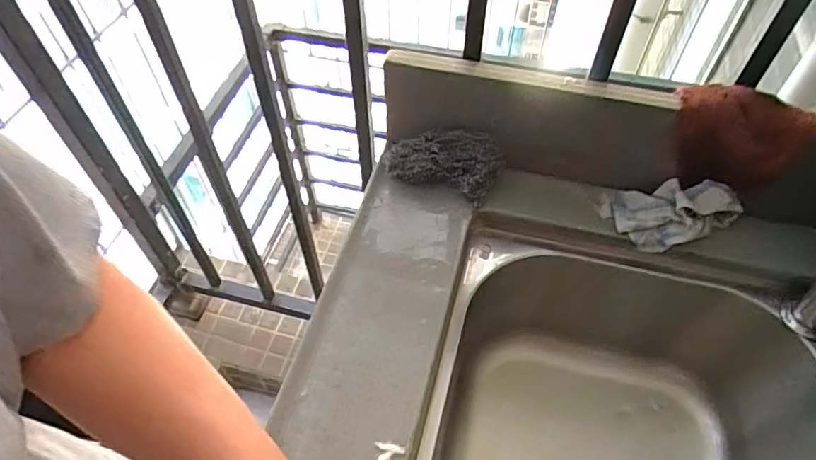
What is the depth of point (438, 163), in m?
0.540
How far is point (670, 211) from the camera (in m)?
0.510
